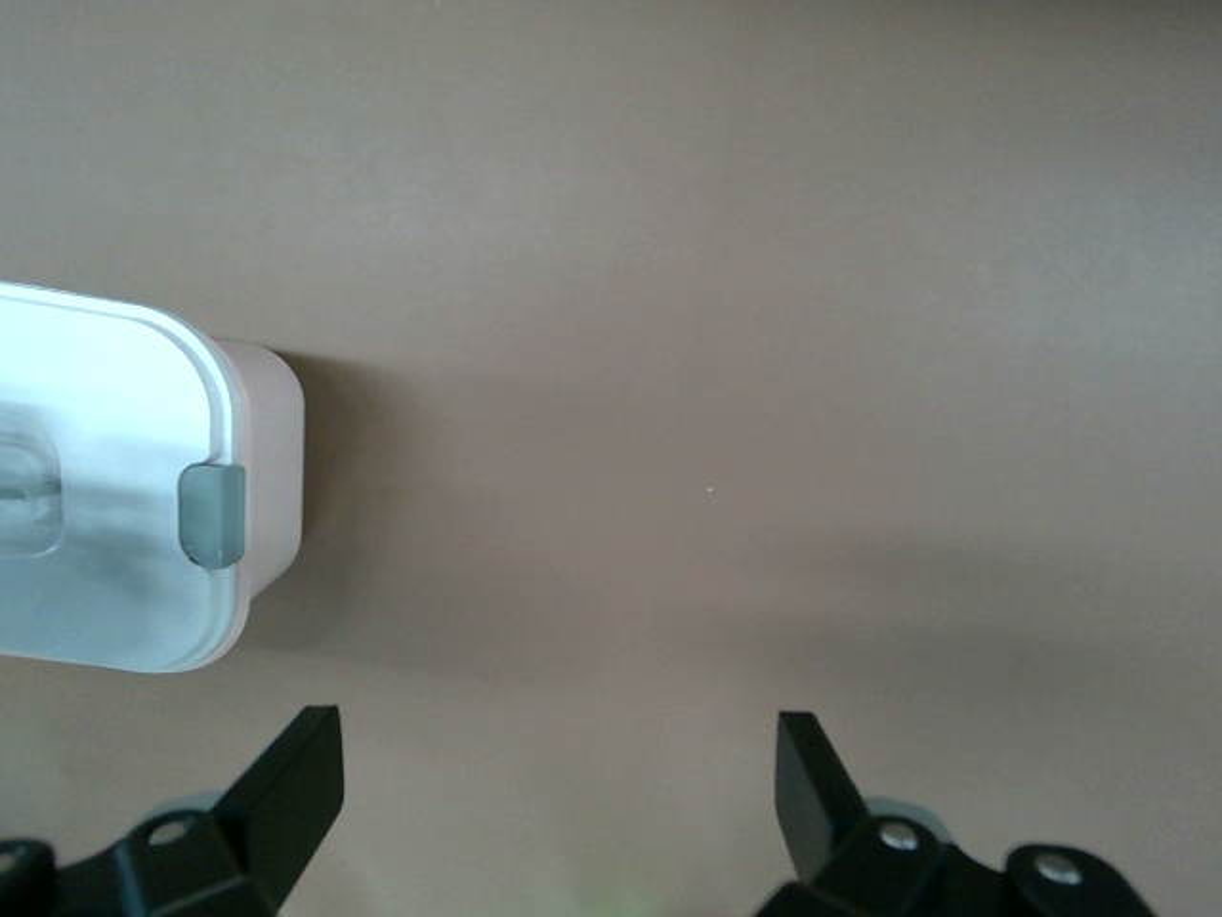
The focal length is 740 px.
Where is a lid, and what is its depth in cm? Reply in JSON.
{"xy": [121, 469], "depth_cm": 44.9}
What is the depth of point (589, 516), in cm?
59.9
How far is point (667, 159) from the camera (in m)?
0.550
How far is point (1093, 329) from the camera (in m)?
0.553
